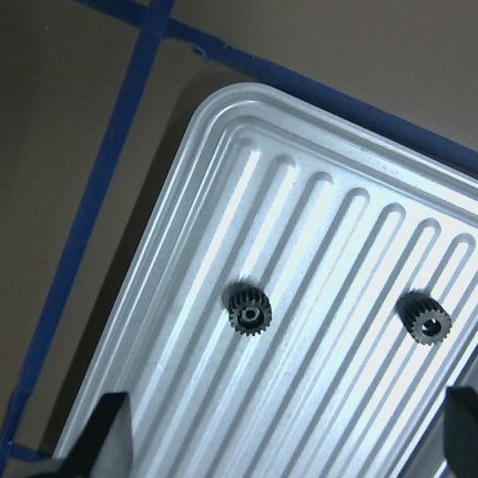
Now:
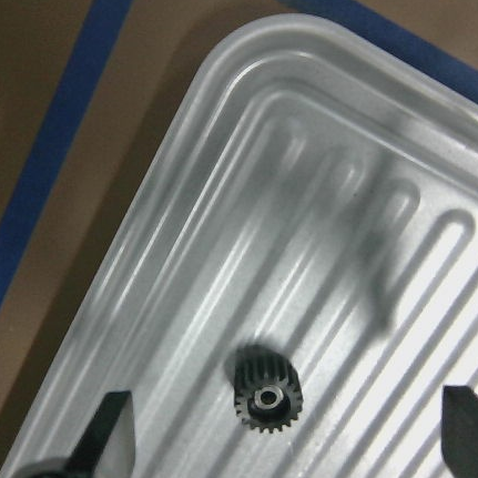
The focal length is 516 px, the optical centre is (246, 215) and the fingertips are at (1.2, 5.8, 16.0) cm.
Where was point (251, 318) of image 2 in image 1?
[236, 266]
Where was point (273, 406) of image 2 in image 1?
[254, 319]
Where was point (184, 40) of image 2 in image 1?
[180, 97]
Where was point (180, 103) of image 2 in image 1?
[181, 139]
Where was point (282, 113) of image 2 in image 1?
[244, 137]
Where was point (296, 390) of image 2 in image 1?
[267, 307]
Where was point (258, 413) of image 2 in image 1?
[244, 324]
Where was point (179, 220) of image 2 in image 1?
[186, 207]
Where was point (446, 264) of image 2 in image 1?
[355, 222]
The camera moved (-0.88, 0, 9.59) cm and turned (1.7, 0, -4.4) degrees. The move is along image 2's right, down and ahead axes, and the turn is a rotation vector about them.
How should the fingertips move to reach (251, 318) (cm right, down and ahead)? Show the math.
Match in image 1: (236, 266)
Lens distortion: small
Corrected for the turn = (236, 266) rotated by (-1.7, 0, 4.4) degrees = (231, 281)
Disparity in y = 281 − 318 = -37 px
Pixels from centre = 281 − 215 = 66 px
Depth = (focal length × move down − pixels from centre × move ahead) ÷ disparity = (516 × 0 − 66 × 9.59) ÷ (-37) = (0 − 632.94) ÷ (-37) = -632.94 ÷ (-37) = 17.1 cm
Right of the camera = (x − centre x) × depth ÷ focal length = (251 − 246) × 17.1 ÷ 516 = 0.2 cm
Down from the camera = (y − centre y) × depth ÷ focal length = (318 − 215) × 17.1 ÷ 516 = 3.4 cm
Offset = (right, down, depth) − fingertips = (0.2, 3.4, 17.1) − (1.2, 5.8, 16.0) = (-1.0, -2.4, 1.1) cm
Would closing now pinch that exact spot? no
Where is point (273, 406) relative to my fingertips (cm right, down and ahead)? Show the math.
Match in image 1: (254, 319)
Lens distortion: small
Corrected for the turn = (254, 319) rotated by (-1.7, 0, 4.4) degrees = (245, 335)
Disparity in y = 335 − 406 = -71 px
Pixels from centre = 335 − 215 = 120 px
Depth = (focal length × move down − pixels from centre × move ahead) ÷ disparity = (516 × 0 − 120 × 9.59) ÷ (-71) = (0 − 1150.8) ÷ (-71) = -1150.8 ÷ (-71) = 16.2 cm
Right of the camera = (x − centre x) × depth ÷ focal length = (273 − 246) × 16.2 ÷ 516 = 0.8 cm
Down from the camera = (y − centre y) × depth ÷ focal length = (406 − 215) × 16.2 ÷ 516 = 6.0 cm
Offset = (right, down, depth) − fingertips = (0.8, 6.0, 16.2) − (1.2, 5.8, 16.0) = (-0.4, 0.2, 0.2) cm
Would closing now pinch that exact spot? yes
